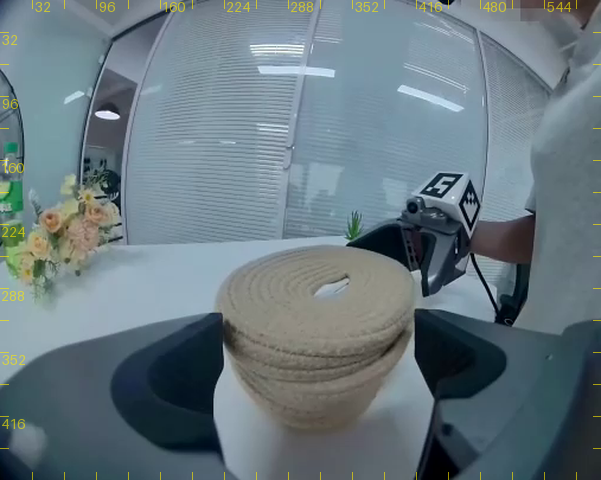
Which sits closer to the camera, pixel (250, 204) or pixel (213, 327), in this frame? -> Pixel (213, 327).
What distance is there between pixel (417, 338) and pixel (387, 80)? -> Approximately 105.8 cm.
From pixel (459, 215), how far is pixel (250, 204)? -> Approximately 82.6 cm.
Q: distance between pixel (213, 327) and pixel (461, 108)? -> Approximately 127.8 cm.
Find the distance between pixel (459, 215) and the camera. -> Approximately 16.7 cm.
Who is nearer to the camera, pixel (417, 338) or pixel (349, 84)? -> Pixel (417, 338).
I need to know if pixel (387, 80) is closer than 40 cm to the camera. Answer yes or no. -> No.
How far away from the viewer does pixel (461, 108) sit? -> Approximately 58.4 cm.
